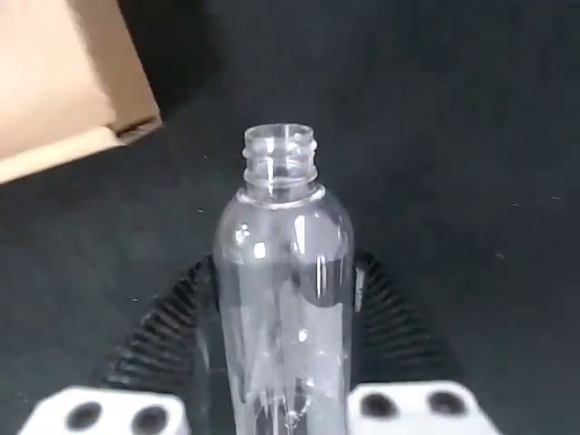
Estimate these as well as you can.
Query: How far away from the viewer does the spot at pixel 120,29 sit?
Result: 16.0cm.
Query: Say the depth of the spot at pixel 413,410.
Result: 7.5cm.
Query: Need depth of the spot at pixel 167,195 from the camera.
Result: 19.6cm.
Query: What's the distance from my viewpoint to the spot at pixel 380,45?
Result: 17.3cm.
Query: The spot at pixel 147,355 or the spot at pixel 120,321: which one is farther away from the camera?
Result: The spot at pixel 120,321.
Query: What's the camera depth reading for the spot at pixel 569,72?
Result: 17.8cm.
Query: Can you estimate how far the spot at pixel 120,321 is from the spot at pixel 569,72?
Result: 24.6cm.
